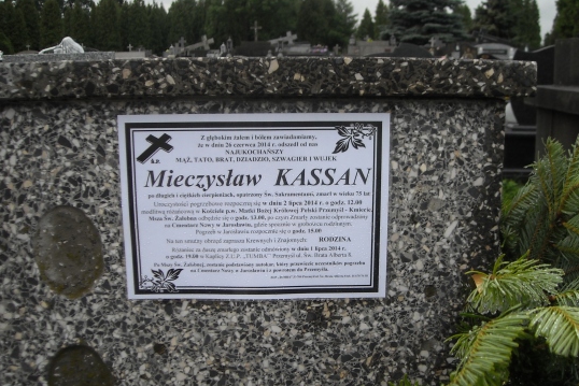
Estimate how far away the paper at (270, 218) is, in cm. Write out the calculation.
Edges: (122, 206), (387, 206)
Real span ≈ 29.8 cm
Apparent span = 387 − 122 = 265 px
Focal length ≈ 700 px
Distance from the camera = focal length × real span ÷ apparent span = 700 × 29.8 ÷ 265 = 78.7 cm
